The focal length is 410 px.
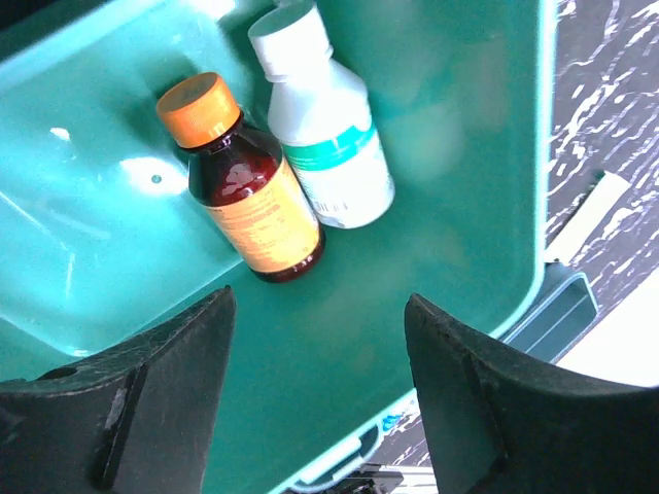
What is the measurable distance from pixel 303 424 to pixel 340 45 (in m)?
0.158

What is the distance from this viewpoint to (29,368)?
0.195 metres

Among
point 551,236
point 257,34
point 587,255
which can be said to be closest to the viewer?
point 257,34

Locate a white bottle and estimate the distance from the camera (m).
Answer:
(324,134), 0.168 m

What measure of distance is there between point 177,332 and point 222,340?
3.6 cm

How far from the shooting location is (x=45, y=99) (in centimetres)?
15.3

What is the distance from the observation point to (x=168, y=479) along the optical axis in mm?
89

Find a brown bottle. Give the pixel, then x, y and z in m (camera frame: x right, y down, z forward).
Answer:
(252, 201), at (-0.029, -0.020, 0.168)

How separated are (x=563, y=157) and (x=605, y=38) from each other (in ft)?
0.294

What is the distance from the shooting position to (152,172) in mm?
187

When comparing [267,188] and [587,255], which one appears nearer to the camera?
[267,188]

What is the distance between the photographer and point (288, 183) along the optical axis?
178 mm

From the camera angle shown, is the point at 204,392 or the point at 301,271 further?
the point at 301,271

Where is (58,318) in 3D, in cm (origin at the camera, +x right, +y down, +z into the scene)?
(-13.8, 3.6, 20.9)

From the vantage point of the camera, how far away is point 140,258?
0.210m

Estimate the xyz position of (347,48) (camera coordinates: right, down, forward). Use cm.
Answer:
(1.0, -8.3, 16.5)

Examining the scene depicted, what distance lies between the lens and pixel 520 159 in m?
0.119

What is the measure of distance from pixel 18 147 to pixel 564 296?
0.518 meters

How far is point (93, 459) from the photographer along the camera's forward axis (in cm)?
6.2
